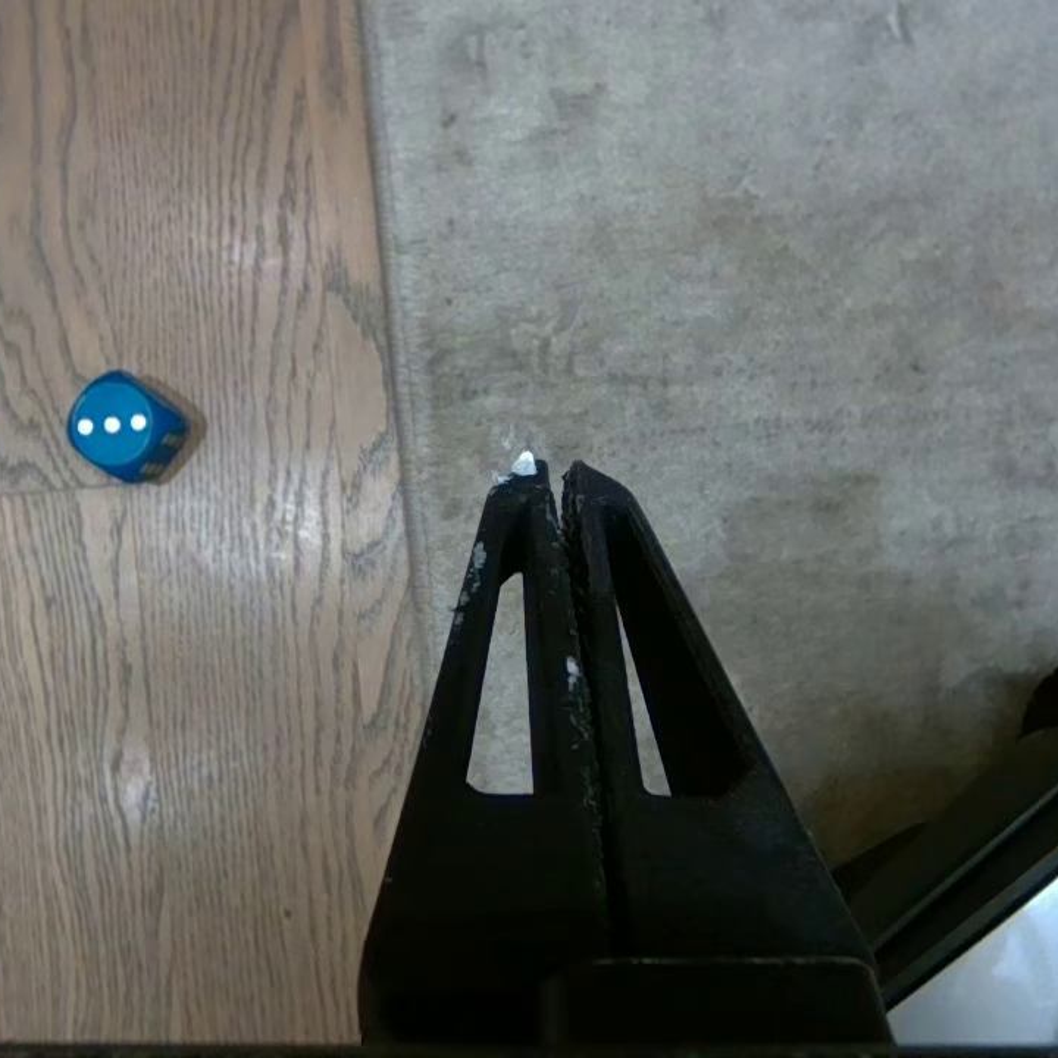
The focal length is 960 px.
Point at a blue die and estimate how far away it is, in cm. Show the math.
Position in the image: (125, 423)
Opposite edges: (97, 465), (153, 392)
Span in the image = √((153 − 97)² + (465 − 392)²) = 92 px
Real span ≈ 5.1 cm
Depth = focal length × real span / span in the image = 960 × 5.1 / 92 = 53.2 cm
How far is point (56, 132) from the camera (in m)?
0.57
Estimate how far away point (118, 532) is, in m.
0.57
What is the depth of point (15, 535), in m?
0.57
